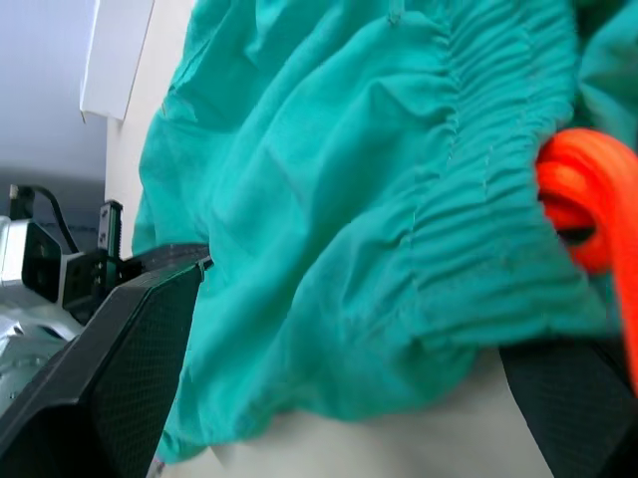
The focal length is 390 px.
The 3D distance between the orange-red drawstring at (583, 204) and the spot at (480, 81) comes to 34 mm.
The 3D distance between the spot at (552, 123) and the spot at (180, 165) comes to 213 mm.
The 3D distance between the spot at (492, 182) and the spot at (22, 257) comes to 236 mm.
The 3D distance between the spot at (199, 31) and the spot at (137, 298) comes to 186 mm.
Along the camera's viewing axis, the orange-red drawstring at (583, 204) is 60 mm out.
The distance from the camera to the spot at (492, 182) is 66 mm.
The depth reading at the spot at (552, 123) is 65 mm.
